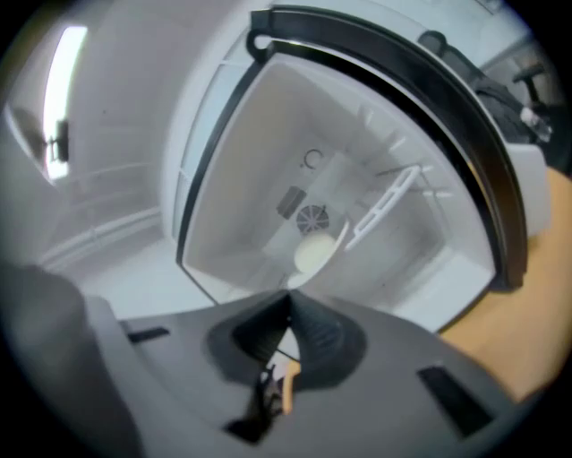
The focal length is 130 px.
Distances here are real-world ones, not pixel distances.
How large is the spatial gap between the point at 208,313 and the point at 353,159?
13.00 inches

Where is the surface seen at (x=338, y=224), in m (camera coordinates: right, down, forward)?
(0.126, -0.010, 0.309)

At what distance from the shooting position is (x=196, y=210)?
0.176 metres

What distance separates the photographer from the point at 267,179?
0.283 m

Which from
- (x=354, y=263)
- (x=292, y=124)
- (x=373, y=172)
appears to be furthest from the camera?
(x=354, y=263)

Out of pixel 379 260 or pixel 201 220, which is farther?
pixel 379 260

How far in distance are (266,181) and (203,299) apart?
5.138ft

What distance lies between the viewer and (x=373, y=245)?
0.296 m

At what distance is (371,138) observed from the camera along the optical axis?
0.422 feet

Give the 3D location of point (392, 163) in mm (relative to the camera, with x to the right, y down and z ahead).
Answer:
(142, -87, 141)

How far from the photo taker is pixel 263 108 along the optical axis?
5.14 inches

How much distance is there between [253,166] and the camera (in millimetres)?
207

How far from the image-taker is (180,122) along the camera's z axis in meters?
0.934

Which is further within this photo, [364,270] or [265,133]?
[364,270]

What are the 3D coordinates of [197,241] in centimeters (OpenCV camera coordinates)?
(-16.2, 2.3, 22.1)

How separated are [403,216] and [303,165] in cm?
26.6

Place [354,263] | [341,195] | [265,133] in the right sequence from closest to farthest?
[265,133] → [341,195] → [354,263]

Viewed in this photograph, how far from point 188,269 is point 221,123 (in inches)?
10.30

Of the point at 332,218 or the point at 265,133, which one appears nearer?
the point at 265,133

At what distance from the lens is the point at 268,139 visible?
0.185 m

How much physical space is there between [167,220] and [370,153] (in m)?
2.239

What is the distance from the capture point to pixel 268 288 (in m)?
0.315

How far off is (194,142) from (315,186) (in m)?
1.298
